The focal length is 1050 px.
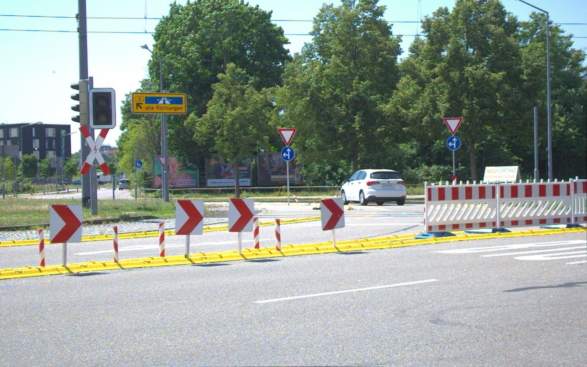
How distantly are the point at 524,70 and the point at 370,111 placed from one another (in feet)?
29.2

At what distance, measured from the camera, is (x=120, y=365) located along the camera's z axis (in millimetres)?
7707

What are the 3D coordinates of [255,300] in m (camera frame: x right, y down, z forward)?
(-0.38, 1.28, 11.20)

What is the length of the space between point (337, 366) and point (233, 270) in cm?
724

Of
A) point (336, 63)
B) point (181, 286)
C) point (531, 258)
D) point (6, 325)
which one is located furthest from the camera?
point (336, 63)

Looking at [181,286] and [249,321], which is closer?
[249,321]

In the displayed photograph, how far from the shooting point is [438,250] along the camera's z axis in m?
17.5

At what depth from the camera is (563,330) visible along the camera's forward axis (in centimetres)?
936

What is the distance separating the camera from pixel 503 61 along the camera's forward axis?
182ft

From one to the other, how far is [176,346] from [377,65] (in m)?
58.6

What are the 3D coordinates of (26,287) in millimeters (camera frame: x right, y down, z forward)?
(-3470, 1403, 13716)

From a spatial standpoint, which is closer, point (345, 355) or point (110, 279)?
point (345, 355)

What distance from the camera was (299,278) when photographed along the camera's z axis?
523 inches

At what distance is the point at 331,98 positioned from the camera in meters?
60.7

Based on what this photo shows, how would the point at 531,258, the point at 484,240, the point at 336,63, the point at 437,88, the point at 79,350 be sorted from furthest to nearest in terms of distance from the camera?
the point at 336,63 > the point at 437,88 > the point at 484,240 > the point at 531,258 > the point at 79,350

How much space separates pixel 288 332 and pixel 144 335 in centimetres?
125

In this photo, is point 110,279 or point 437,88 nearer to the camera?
point 110,279

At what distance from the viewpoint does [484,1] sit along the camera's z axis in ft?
182

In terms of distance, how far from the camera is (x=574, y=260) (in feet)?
51.8

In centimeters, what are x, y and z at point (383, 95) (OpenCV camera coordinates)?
(525, -478, 6002)

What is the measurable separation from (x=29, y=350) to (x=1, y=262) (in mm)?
7350

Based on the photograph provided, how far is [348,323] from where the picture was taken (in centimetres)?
962

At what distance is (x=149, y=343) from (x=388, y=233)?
1347 centimetres
